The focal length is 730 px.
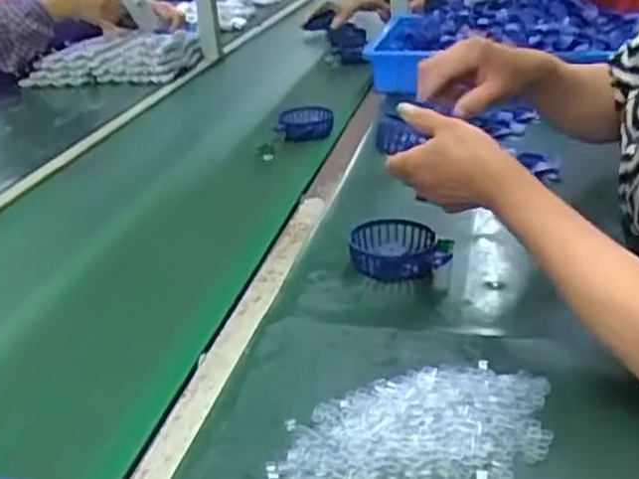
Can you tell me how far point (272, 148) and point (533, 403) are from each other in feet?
2.17

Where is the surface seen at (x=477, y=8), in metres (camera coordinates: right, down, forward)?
(0.289, -0.422, 1.336)

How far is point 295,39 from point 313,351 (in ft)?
4.07

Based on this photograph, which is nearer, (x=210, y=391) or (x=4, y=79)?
(x=210, y=391)

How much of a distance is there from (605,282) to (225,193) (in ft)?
2.52

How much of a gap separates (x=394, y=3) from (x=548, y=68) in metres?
0.96

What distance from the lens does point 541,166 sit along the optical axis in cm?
92.0

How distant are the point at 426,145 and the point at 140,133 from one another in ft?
2.63

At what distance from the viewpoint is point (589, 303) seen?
1.664 feet

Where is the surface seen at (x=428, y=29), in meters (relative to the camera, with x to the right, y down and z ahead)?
(0.201, -0.387, 1.348)

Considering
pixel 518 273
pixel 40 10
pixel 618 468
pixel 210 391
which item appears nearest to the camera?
pixel 618 468

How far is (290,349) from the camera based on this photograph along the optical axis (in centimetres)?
62.3

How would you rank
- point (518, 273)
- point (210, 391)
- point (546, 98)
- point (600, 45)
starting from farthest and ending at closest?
1. point (600, 45)
2. point (546, 98)
3. point (518, 273)
4. point (210, 391)

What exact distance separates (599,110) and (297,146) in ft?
1.46

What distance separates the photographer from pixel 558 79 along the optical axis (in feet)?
2.63

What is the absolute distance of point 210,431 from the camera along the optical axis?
1.781ft

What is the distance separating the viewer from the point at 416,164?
657 mm

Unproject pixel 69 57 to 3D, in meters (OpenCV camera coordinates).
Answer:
(-0.529, -0.385, 1.547)

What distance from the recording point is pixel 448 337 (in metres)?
0.62

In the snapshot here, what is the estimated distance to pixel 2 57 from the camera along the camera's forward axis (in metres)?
1.53

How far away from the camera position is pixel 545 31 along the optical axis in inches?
48.17

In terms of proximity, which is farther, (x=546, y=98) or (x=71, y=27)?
(x=71, y=27)
